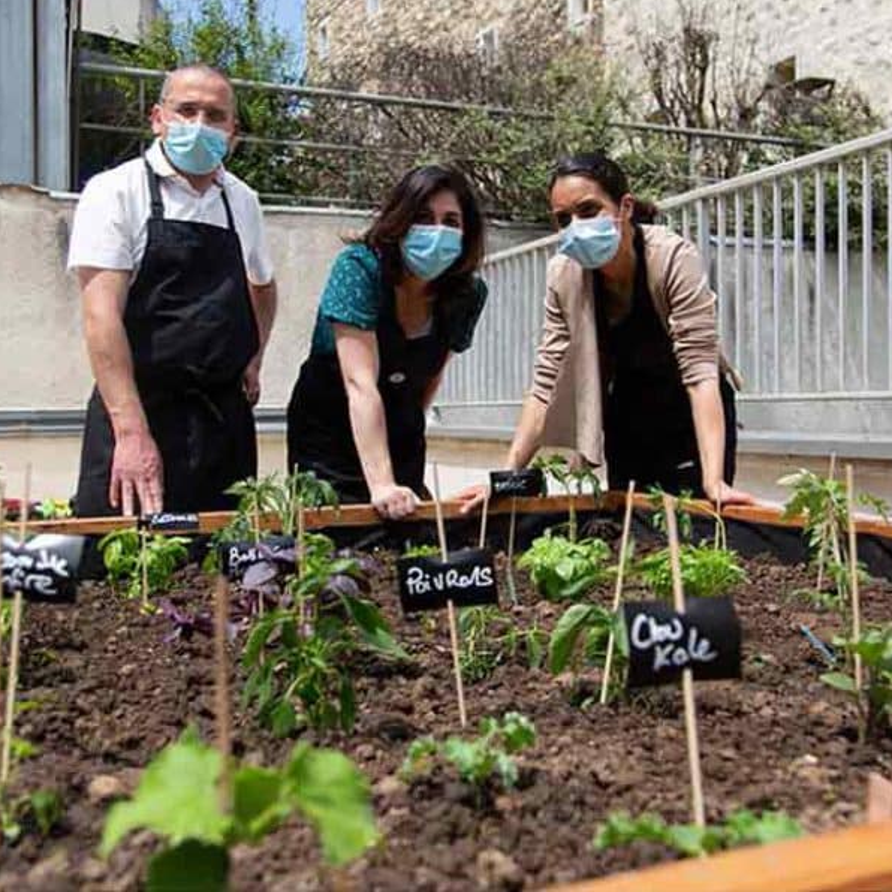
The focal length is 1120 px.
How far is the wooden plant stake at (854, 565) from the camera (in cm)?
136.9
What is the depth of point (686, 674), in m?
0.971
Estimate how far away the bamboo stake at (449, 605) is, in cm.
139.6
